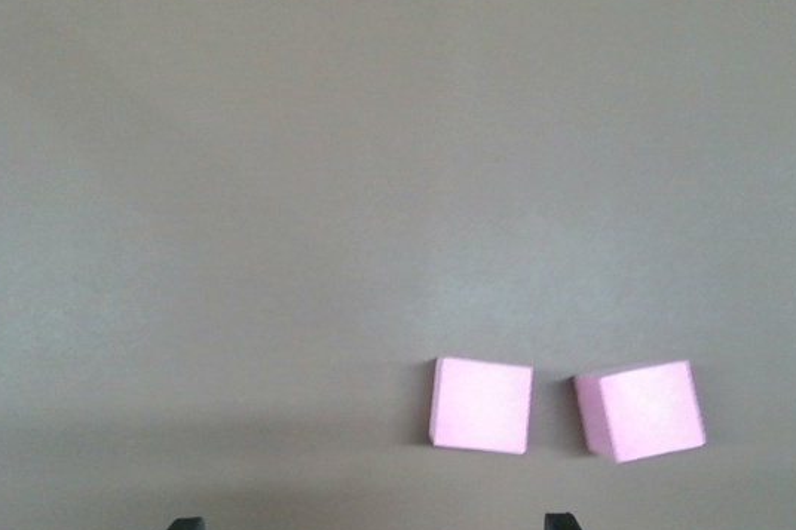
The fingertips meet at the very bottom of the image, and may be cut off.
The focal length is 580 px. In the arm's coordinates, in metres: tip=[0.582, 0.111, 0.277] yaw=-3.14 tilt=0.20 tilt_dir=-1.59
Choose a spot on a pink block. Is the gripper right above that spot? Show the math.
Pink block: pixel (481, 397)
Where the gripper would land: (396, 422)
Error right in the picture ≈ 0.059 m
Error up in the picture ≈ 0.022 m
Picture right, in the arm's axes = (cos(yaw), sin(yaw)) = (cos(-3.14), sin(-3.14)) = (-1.000, -0.002)
Picture up, in the arm's axes = (-sin(yaw), cos(yaw)) = (0.002, -1.000)
Move = error right × picture right + error up × picture up = 0.059 × (-1.000, -0.002) + 0.022 × (0.002, -1.000) = (-0.059, -0.022) m
New position = tip + move = (0.582, 0.111) + (-0.059, -0.022) = (0.523, 0.089) m
Length of the move = √((-0.059)² + (-0.022)²) = 0.063 m
Lined up (within 0.02 m)? 0.063 ≥ 0.02, so no
